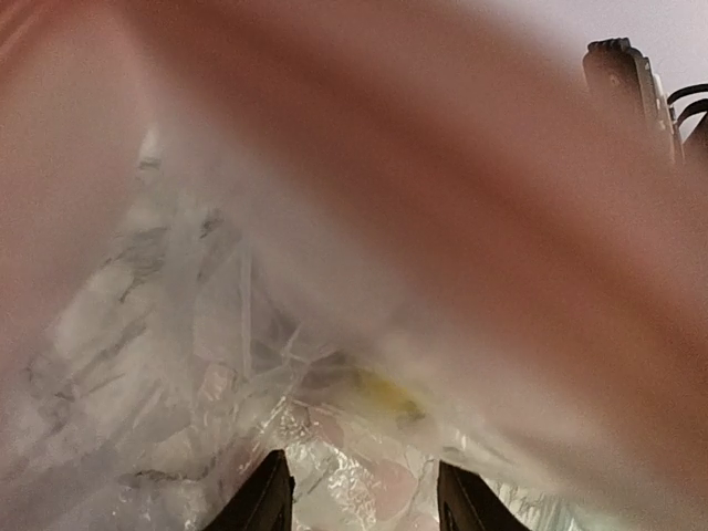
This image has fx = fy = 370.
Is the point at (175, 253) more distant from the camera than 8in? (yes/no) No.
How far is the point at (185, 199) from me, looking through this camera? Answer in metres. 0.108m.
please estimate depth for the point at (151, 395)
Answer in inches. 3.3in.
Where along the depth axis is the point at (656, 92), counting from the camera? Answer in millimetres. 146mm.
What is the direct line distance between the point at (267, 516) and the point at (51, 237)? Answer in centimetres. 8.7cm.
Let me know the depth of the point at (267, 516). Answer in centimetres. 6.9cm.
